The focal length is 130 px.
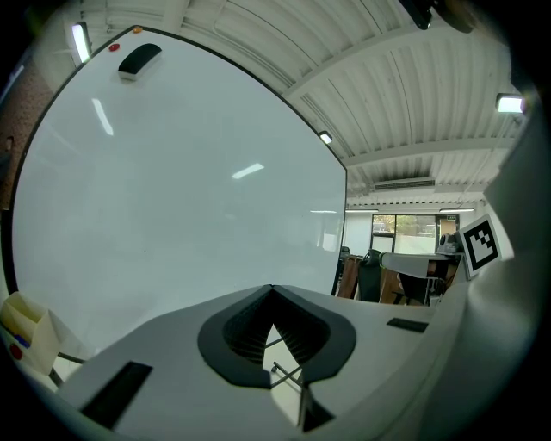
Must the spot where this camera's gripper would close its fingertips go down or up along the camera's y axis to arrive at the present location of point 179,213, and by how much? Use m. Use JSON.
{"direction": "up", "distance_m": 0.063}

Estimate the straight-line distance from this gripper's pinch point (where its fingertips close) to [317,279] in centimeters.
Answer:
52.6

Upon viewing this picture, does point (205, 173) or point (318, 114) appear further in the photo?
point (318, 114)

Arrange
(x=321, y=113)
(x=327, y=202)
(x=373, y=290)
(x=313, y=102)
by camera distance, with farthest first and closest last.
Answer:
1. (x=321, y=113)
2. (x=313, y=102)
3. (x=373, y=290)
4. (x=327, y=202)

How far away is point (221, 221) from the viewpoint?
0.266 m

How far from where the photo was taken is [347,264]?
6.057 ft

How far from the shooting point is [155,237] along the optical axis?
0.182 meters

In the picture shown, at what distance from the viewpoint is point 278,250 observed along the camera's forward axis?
379 millimetres

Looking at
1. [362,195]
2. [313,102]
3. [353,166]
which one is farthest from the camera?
[362,195]

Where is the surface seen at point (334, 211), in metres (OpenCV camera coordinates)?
(0.309, -0.036, 0.640)

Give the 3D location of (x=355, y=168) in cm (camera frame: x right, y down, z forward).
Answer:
(181.3, -113.4, 257.1)

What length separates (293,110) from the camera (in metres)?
0.421

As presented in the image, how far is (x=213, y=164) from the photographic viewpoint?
9.77 inches

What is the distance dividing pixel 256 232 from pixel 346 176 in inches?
30.11

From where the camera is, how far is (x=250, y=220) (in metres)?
0.315

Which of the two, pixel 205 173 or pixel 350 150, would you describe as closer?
pixel 205 173

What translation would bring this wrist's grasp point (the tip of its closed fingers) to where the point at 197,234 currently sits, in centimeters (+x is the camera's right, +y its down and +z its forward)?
(-16.0, -2.1, 12.3)

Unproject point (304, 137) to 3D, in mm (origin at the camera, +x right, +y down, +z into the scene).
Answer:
(117, -323, 463)

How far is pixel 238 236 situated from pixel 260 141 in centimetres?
25.8

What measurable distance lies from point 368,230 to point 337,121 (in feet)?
13.856

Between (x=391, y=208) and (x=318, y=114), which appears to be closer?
(x=318, y=114)

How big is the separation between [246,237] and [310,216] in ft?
0.907

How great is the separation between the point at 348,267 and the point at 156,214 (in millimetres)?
2279

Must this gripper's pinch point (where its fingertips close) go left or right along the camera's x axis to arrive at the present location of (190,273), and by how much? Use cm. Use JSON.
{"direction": "left", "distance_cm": 17.6}

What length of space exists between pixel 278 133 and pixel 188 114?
263mm

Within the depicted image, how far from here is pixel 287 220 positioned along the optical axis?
0.402m

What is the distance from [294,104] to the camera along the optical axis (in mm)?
1411
